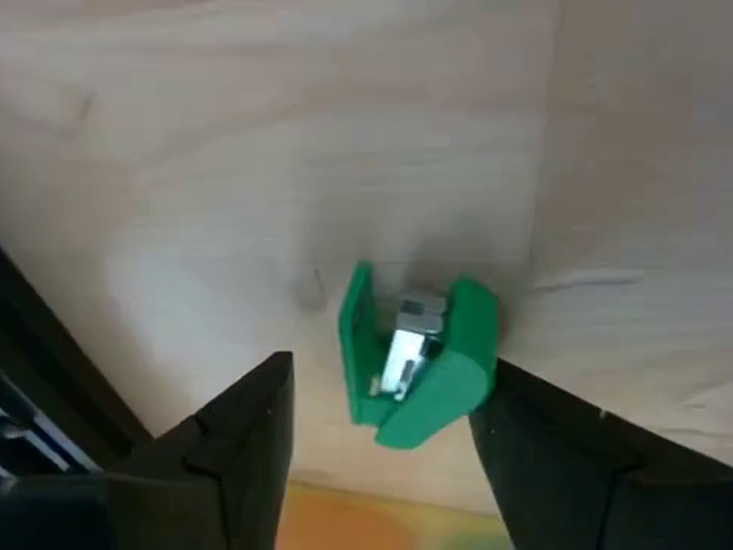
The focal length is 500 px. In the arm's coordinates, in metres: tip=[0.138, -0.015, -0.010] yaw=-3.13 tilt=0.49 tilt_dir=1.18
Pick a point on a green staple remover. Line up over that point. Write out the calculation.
Green staple remover: at (416, 359)
Where the gripper would land: (376, 366)
Error right in the picture ≈ 0.008 m
Error up in the picture ≈ 0.017 m
Picture right, in the arm's axes = (cos(yaw), sin(yaw)) = (cos(-3.13), sin(-3.13)) = (-1.000, -0.012)
Picture up, in the arm's axes = (-sin(yaw), cos(yaw)) = (0.012, -1.000)
Move = error right × picture right + error up × picture up = 0.008 × (-1.000, -0.012) + 0.017 × (0.012, -1.000) = (-0.008, -0.017) m
Goal = tip + move = (0.138, -0.015) + (-0.008, -0.017) = (0.130, -0.032) m
Length of the move = √((-0.008)² + (-0.017)²) = 0.019 m
Already lined up (within 0.02 m)? 0.019 < 0.02, so yes
